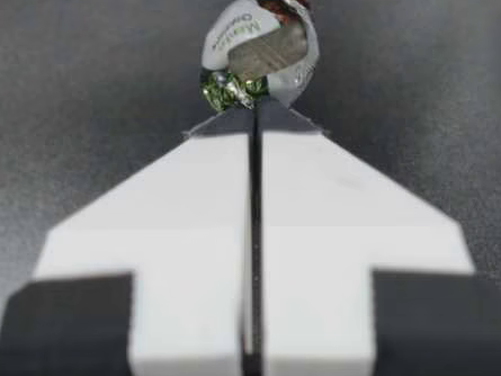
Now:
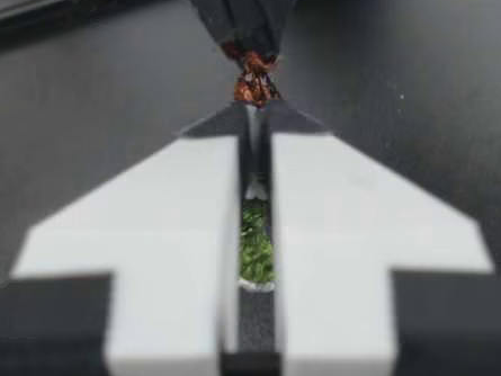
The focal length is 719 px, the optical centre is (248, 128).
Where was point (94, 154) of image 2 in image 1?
[9, 10]
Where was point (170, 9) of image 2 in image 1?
out of view
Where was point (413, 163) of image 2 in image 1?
[327, 60]
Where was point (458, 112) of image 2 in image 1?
[375, 15]
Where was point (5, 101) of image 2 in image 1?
out of view
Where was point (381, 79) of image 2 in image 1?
out of view
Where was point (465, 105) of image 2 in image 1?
[382, 10]
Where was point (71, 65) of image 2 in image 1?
out of view
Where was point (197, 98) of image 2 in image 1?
out of view
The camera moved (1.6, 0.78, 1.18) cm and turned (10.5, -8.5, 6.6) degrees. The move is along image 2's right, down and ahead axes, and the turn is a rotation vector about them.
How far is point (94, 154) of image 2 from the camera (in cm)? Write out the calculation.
Match in image 1: (9, 10)
Lens distortion: small
With the camera's turn undone = (9, 10) rotated by (-10.5, 8.5, -6.6) degrees = (121, 166)
Disparity in x = 121 − 94 = 27 px
Pixels from centre = 121 − 248 = -127 px
Depth = (focal length × move right − pixels from centre × move ahead) ÷ disparity = (719 × 1.6 − (-127) × 1.18) ÷ 27 = (1150.4 − (-149.86)) ÷ 27 = 1300.26 ÷ 27 = 48.2 cm
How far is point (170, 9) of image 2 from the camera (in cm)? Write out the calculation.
Match in image 1: out of view, so can't triangulate
Estimated depth ≈ 57.0 cm
